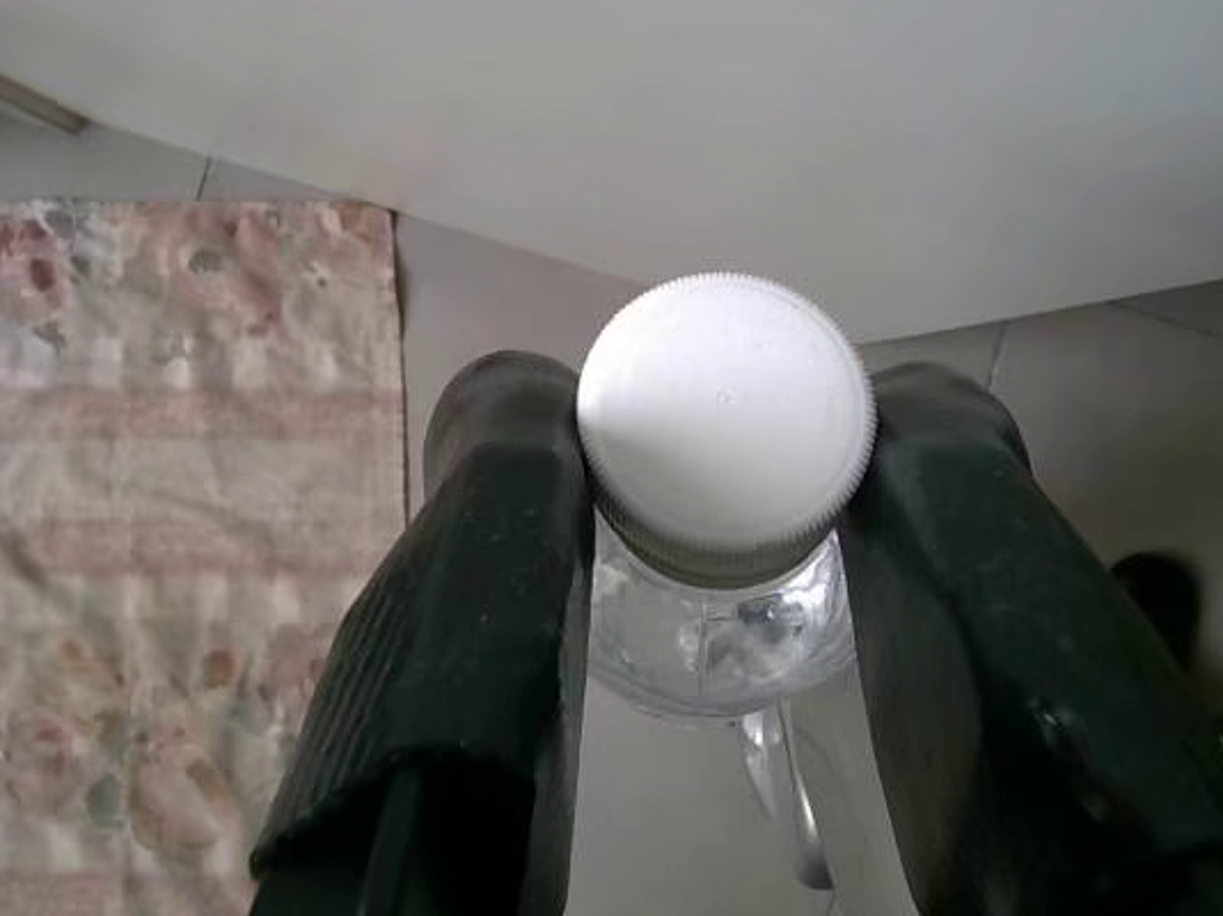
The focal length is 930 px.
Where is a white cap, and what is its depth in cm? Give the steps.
Location: (727, 422)
Edges: (614, 317), (828, 530)
Size in the image = √((828 − 614)² + (530 − 317)²) = 302 px
Physical size ≈ 2.7 cm
Distance = focal length × physical size ÷ size in the image = 930 × 2.7 ÷ 302 = 8.3 cm
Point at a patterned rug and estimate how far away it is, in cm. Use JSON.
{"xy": [156, 395], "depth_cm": 65.8}
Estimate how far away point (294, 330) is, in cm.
65.8
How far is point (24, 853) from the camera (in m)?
0.645
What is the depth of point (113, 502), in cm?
65.5
